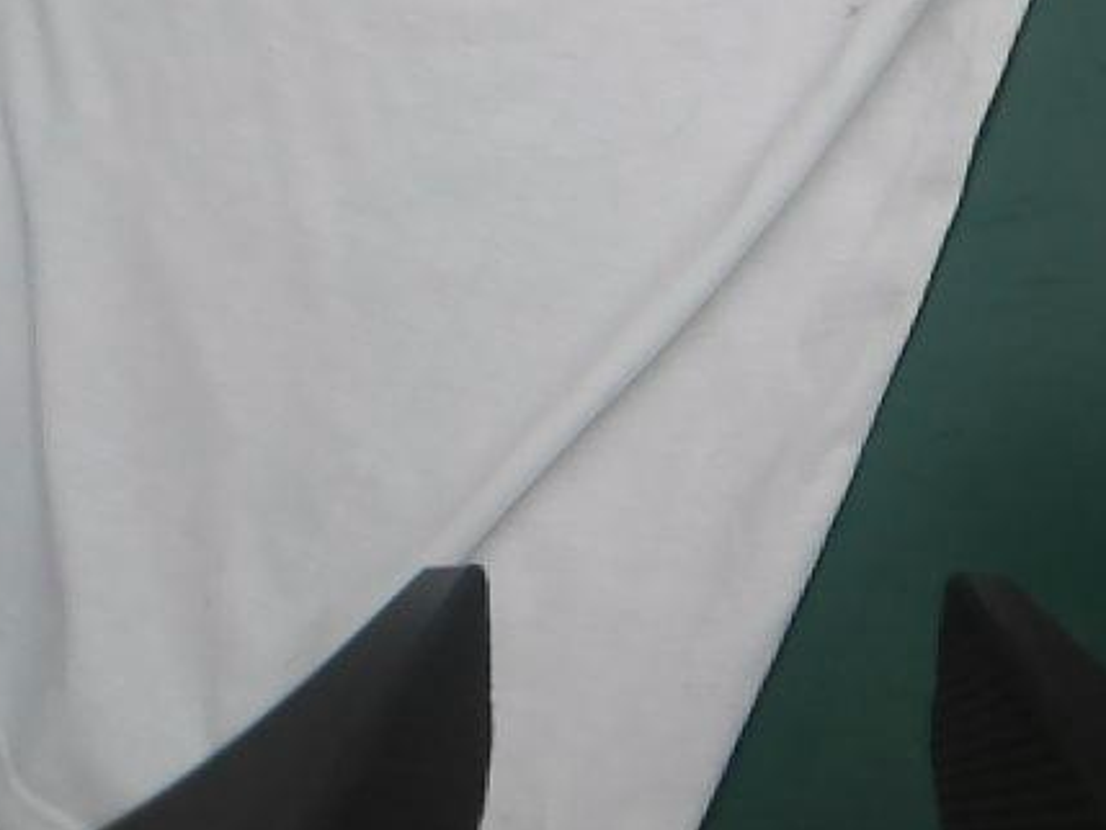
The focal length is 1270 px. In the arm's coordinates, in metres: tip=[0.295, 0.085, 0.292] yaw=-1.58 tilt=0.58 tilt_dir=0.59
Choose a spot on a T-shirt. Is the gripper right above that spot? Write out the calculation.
T-shirt: at (411, 168)
Where the gripper would land: (986, 547)
Gap right in the image ≈ -0.164 m
Gap up in the image ≈ 0.103 m
Image right, in the arm's axes = (cos(yaw), sin(yaw)) = (cos(-1.58), sin(-1.58)) = (-0.009, -1.000)
Image up, in the arm's axes = (-sin(yaw), cos(yaw)) = (1.000, -0.009)
Move = gap right · image right + gap up · image up = -0.164 · (-0.009, -1.000) + 0.103 · (1.000, -0.009) = (0.104, 0.163) m
Target = tip + move = (0.295, 0.085) + (0.104, 0.163) = (0.399, 0.248) m
Distance to move = √(0.104² + 0.163²) = 0.193 m
Lined up (within 0.02 m)? 0.193 ≥ 0.02, so no
